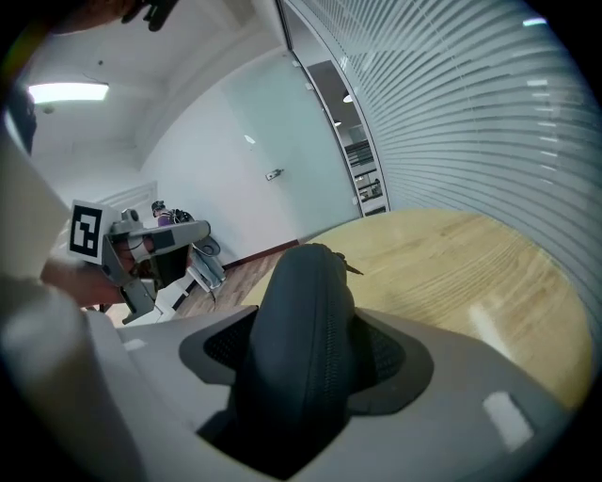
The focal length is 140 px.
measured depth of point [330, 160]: 1.43 m
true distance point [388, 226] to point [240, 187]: 1.79 m
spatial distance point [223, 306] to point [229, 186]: 1.51 m
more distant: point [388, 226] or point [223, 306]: point [223, 306]
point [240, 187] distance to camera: 1.66 m
